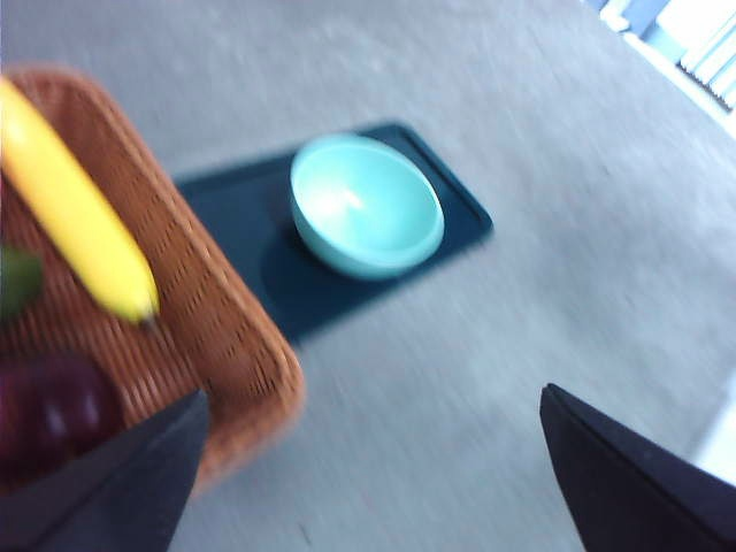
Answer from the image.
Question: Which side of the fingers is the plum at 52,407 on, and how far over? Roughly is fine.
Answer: left: 6 inches

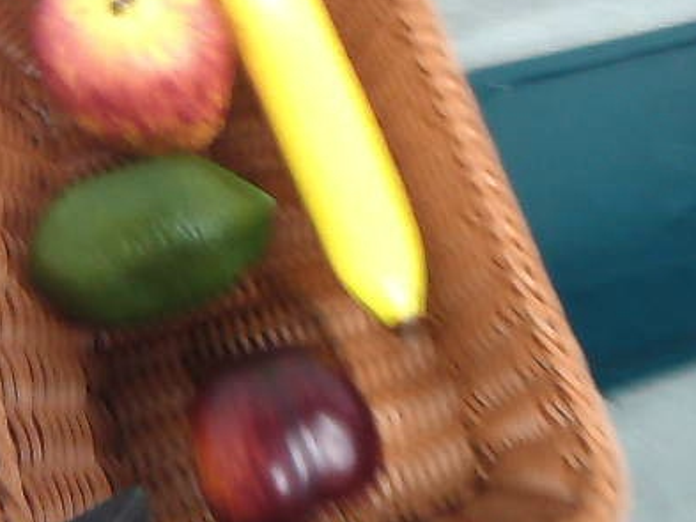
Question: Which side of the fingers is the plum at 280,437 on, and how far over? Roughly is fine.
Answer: left: 2 inches

